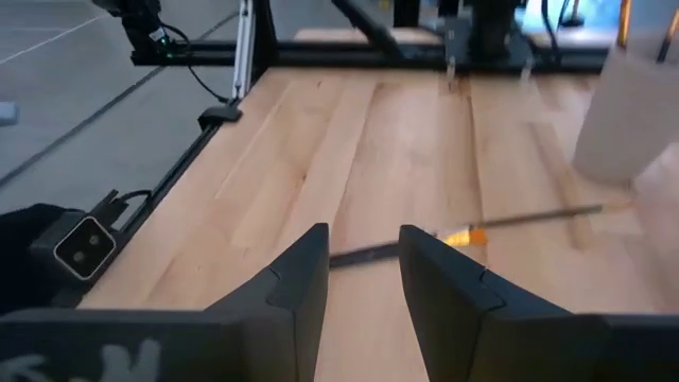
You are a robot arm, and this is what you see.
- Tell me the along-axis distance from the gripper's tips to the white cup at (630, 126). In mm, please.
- 203 millimeters
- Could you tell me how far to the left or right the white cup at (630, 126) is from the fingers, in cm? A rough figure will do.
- 25 centimeters right
